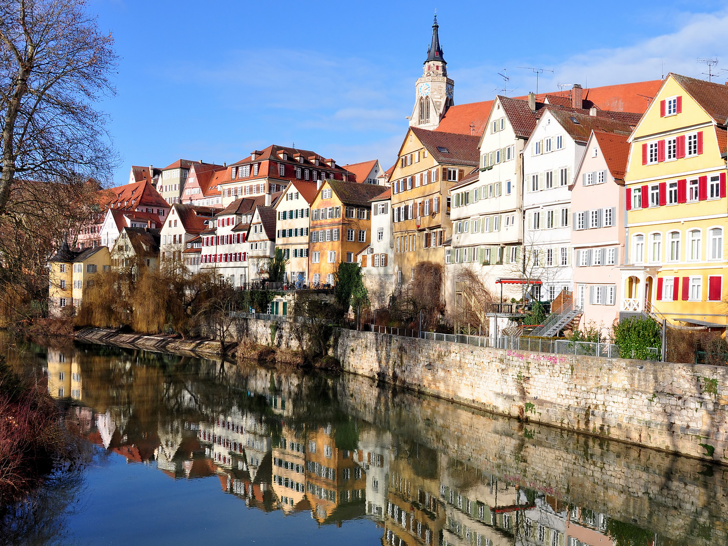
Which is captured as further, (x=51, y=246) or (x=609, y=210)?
(x=609, y=210)

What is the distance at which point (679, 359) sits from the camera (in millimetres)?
21404

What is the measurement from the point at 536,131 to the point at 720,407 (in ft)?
61.2

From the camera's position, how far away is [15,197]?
52.5ft

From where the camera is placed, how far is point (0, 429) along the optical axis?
616 inches

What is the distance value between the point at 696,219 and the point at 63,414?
23913 millimetres

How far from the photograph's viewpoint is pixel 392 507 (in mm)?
18897

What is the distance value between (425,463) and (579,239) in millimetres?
13230

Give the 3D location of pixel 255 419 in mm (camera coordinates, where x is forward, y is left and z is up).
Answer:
(28648, 4410, -5950)

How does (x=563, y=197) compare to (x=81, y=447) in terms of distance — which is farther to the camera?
(x=563, y=197)

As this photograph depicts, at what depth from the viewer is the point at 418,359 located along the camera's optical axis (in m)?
32.8

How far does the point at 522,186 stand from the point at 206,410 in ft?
60.8

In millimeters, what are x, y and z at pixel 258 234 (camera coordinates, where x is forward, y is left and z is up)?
(63181, 9411, 3410)

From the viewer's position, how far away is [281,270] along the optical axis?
58.8m

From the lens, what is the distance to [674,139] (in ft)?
86.6

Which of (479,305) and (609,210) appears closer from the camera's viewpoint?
(609,210)

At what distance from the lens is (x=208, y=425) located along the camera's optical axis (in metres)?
27.1

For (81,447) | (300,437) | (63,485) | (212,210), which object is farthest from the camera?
(212,210)

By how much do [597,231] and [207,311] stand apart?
29606 millimetres

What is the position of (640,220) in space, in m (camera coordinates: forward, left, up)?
(27.50, -10.83, 2.05)

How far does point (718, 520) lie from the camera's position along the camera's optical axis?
16.2 m

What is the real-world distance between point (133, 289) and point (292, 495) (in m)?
38.7

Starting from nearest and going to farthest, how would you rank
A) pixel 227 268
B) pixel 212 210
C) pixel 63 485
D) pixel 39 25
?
pixel 39 25
pixel 63 485
pixel 227 268
pixel 212 210
